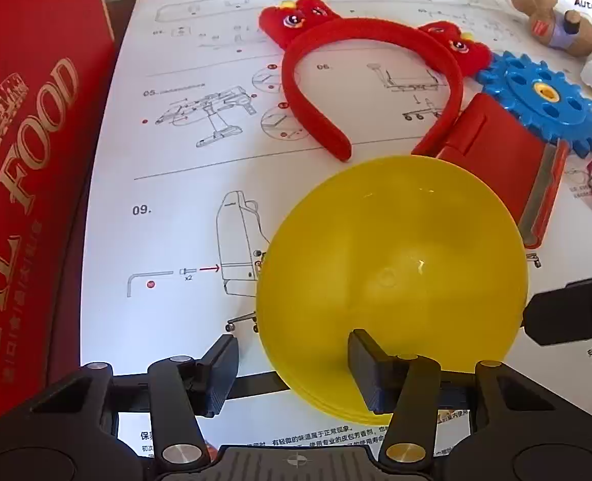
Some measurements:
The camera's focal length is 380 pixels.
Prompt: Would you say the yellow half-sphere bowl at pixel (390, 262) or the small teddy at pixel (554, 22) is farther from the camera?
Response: small teddy

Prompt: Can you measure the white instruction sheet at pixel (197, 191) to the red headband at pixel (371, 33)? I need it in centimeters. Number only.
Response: 20.4

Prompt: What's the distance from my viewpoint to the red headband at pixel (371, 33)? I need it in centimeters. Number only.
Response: 28.6

